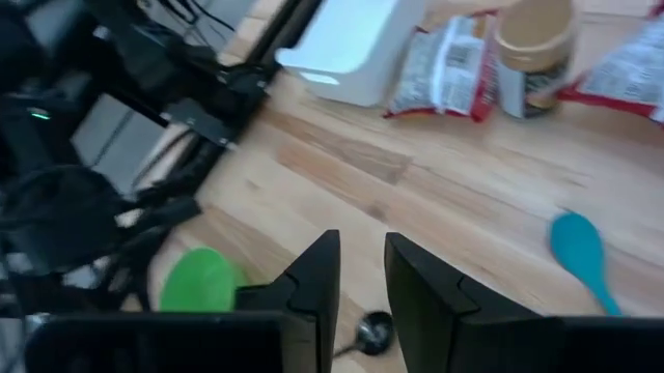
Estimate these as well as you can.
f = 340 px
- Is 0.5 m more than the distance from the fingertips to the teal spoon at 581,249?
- yes
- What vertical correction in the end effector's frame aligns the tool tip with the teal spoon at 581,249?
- down 0.089 m
